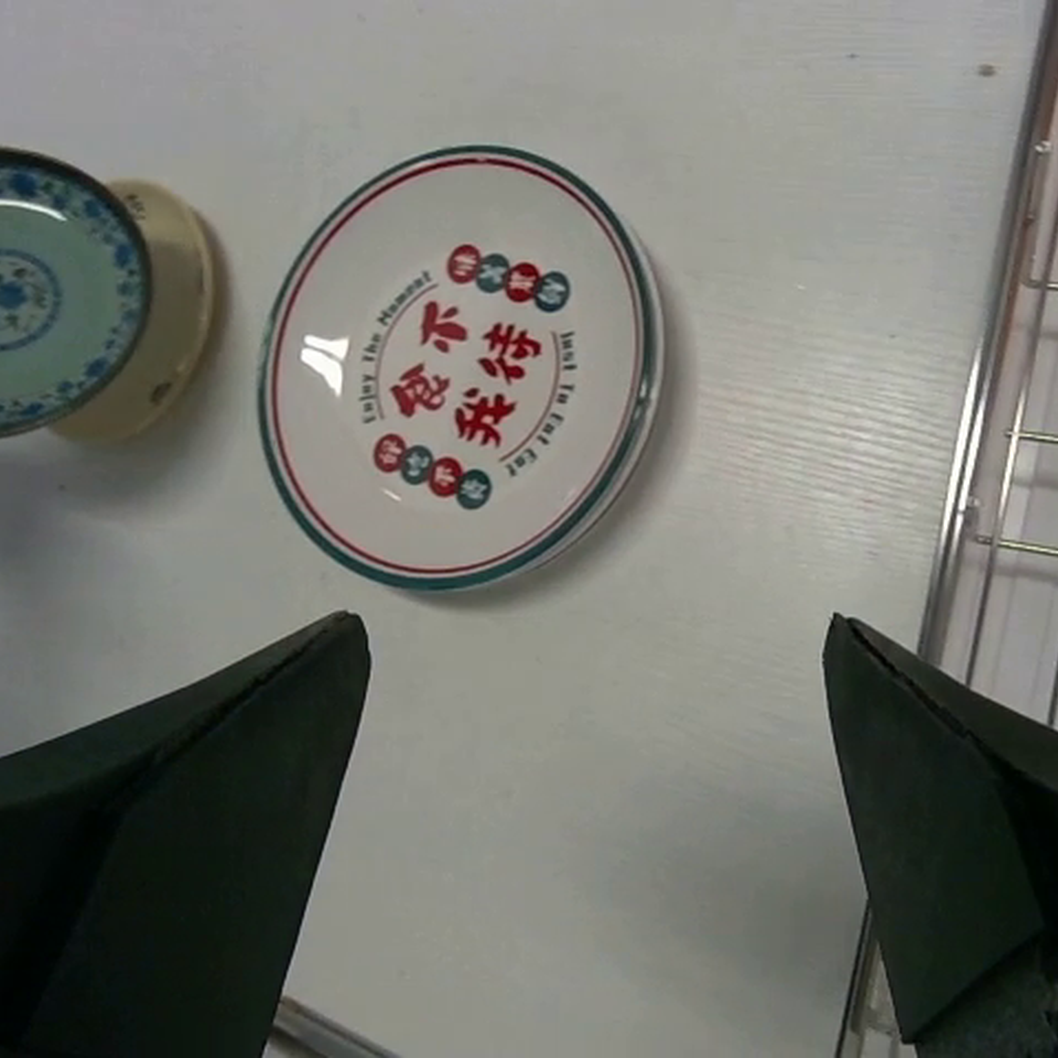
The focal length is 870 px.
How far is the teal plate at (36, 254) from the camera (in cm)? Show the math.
Physical size ≈ 13.3 cm
Edge pixels: (38, 155), (38, 426)
Apparent size = 426 - 155 = 271 px
Distance from the camera = focal length * physical size / apparent size = 870 * 13.3 / 271 = 42.7 cm
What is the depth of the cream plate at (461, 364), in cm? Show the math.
Physical size ≈ 19.8 cm
Edge pixels: (460, 148), (460, 587)
Apparent size = 587 - 148 = 439 px
Distance from the camera = focal length * physical size / apparent size = 870 * 19.8 / 439 = 39.2 cm
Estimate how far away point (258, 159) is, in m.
0.472
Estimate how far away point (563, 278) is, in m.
0.381
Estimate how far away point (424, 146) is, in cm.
43.5
